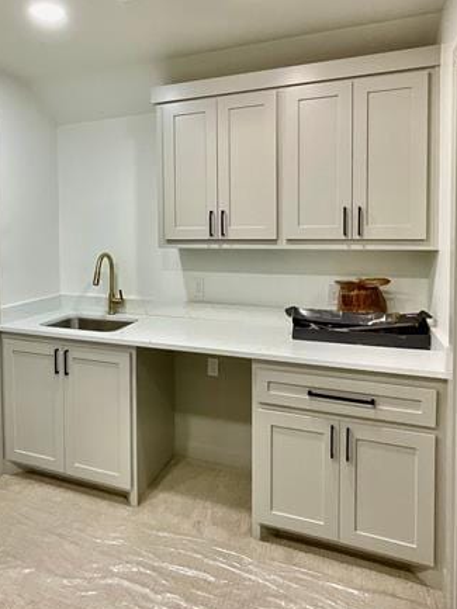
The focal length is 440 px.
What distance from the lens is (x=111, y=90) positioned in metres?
2.59

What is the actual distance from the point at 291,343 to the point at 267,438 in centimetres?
45

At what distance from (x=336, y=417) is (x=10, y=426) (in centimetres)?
187

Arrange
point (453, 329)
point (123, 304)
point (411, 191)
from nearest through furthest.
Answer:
1. point (453, 329)
2. point (411, 191)
3. point (123, 304)

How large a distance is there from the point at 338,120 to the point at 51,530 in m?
2.47

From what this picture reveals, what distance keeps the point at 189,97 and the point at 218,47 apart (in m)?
0.31

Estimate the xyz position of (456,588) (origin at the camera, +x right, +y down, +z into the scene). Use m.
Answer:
(0.84, 1.05, 1.96)

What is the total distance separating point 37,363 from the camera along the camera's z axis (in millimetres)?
2472

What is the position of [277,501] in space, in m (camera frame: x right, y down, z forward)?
(0.20, 0.88, 2.21)

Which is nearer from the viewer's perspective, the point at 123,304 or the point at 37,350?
the point at 37,350

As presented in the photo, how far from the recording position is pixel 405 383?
75.8 inches

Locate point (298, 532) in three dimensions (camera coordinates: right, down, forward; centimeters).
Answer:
(29, 100, 221)

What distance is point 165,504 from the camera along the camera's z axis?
98.7 inches

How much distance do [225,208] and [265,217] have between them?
23 cm

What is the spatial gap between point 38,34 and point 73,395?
1.93 metres

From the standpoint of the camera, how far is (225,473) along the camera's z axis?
113 inches

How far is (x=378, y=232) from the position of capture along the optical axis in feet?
7.30

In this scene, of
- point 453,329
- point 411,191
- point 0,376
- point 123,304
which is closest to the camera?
point 453,329

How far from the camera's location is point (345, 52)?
225 cm

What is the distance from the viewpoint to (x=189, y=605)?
1.89m

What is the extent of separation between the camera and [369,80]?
6.85 feet

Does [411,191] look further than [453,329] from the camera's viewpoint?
Yes

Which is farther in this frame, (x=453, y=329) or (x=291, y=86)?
(x=291, y=86)
